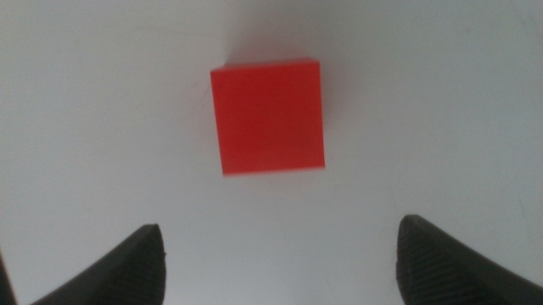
Can you tell me which is farther away, the spot at pixel column 255, row 278 or the red cube at column 269, row 116? the spot at pixel column 255, row 278
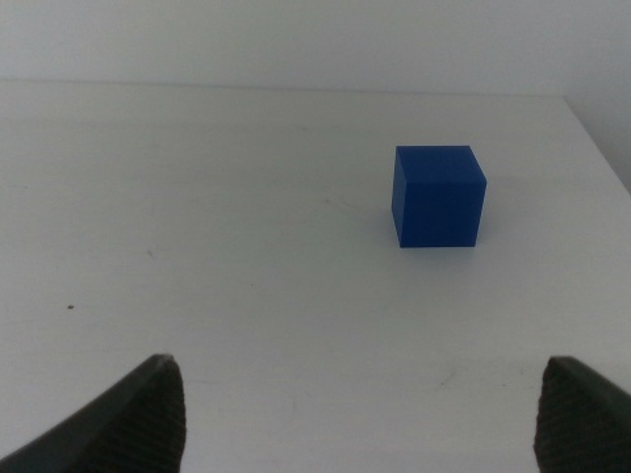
Can you tell me which is farther away, the blue cube at column 438, row 195 or the spot at pixel column 392, row 25? the spot at pixel column 392, row 25
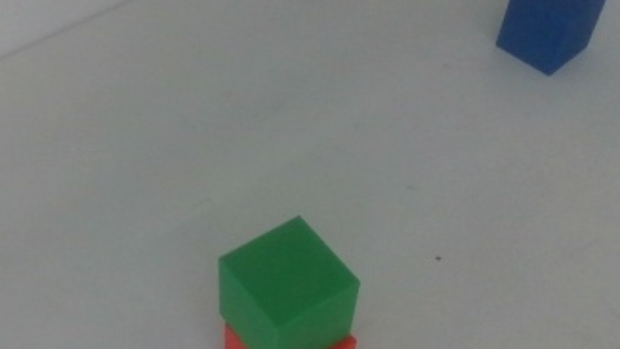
Can you tell me which is farther away, the spot at pixel column 39, row 241 or the small matte green cube at column 290, row 288? the spot at pixel column 39, row 241
